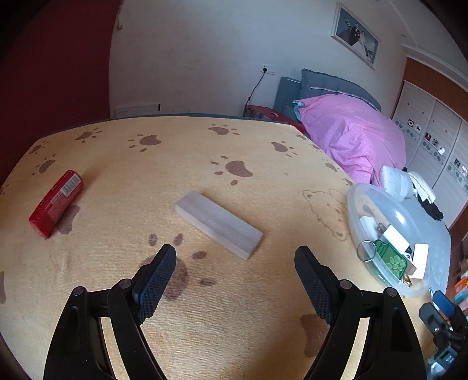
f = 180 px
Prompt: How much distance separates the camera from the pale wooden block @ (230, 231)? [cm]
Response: 16.8 cm

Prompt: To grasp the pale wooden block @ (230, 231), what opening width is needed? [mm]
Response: 32 mm

